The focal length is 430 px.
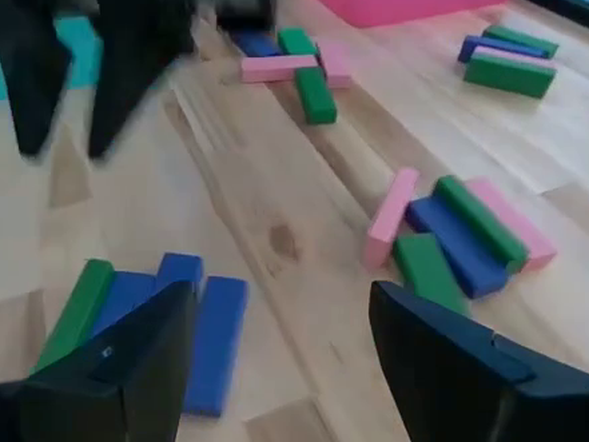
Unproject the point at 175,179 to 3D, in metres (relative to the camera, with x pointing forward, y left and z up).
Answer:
(0.328, 0.092, 0.032)

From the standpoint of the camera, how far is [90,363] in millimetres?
61

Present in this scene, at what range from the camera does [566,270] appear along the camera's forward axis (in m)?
0.294

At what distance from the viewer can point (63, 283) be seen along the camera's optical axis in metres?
0.257

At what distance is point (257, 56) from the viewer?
45.0cm

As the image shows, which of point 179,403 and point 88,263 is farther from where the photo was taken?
point 88,263

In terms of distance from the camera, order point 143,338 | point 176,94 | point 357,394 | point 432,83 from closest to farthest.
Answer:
1. point 143,338
2. point 357,394
3. point 176,94
4. point 432,83

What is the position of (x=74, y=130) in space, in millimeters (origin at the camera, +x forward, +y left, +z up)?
(363, 193, 80)

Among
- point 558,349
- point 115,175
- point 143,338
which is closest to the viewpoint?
point 143,338

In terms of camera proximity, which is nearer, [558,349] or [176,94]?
[558,349]

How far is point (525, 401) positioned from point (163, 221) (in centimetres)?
26.9

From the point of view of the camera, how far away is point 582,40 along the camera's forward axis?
0.529 metres

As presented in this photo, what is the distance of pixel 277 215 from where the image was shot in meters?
0.308

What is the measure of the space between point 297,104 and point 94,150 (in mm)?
251

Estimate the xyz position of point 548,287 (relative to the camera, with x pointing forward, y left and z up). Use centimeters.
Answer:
(28.2, -15.6, -4.1)

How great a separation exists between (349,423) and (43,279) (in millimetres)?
199

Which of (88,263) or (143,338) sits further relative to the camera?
(88,263)

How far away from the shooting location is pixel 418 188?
1.108ft

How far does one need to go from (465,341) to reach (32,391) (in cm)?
6.6

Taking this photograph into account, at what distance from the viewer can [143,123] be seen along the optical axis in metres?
0.375

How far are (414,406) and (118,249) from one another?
0.238 metres

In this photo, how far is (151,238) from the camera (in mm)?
287

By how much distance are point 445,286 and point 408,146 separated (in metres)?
0.151
